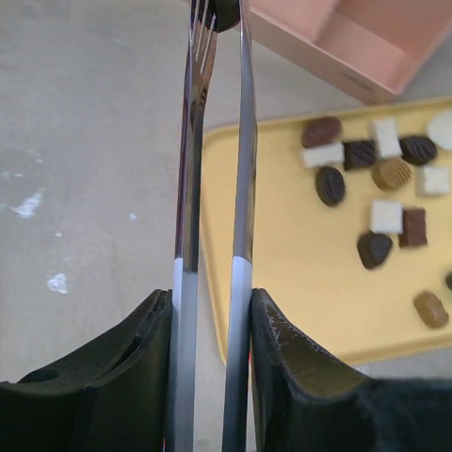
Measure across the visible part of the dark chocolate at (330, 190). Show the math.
Physical size ≈ 3.4 cm
Endpoints: (330, 167), (330, 206)
Size in pixels = 206 - 167 = 39 px
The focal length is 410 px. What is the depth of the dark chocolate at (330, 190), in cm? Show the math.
Depth = focal length * physical size / size in pixels = 410 * 3.4 / 39 = 35.7 cm
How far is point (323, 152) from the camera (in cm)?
34.1
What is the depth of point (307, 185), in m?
0.359
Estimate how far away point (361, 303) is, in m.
0.365
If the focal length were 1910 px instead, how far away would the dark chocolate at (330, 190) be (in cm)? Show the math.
Depth = focal length * physical size / size in pixels = 1910 * 3.4 / 39 = 166.5 cm
